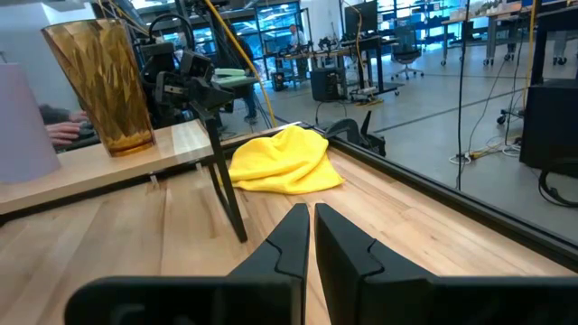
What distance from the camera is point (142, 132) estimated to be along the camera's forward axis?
389mm

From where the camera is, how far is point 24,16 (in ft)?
11.954

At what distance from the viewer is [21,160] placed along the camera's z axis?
337 millimetres

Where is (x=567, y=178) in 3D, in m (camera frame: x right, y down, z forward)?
(1.859, 0.095, 1.927)

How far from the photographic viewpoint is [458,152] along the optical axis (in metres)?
2.498

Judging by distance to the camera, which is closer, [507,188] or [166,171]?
[166,171]

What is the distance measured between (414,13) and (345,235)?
17.956 feet

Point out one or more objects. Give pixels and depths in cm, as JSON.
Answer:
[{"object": "amber cup", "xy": [102, 86], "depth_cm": 34.3}, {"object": "lavender cup", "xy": [23, 122], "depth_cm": 33.2}]

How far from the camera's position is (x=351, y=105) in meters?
4.460

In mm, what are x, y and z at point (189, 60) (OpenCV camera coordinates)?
(-184, -197, 557)

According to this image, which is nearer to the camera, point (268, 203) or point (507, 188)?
point (268, 203)

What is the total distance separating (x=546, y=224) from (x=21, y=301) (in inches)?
83.25

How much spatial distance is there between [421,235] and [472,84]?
16.519 feet

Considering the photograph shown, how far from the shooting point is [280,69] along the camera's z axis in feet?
17.572

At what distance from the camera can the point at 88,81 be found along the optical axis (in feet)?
1.106

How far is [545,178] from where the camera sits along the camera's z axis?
190.4cm

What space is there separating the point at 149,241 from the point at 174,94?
25.4 centimetres

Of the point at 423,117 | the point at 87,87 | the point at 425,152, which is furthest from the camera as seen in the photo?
the point at 423,117
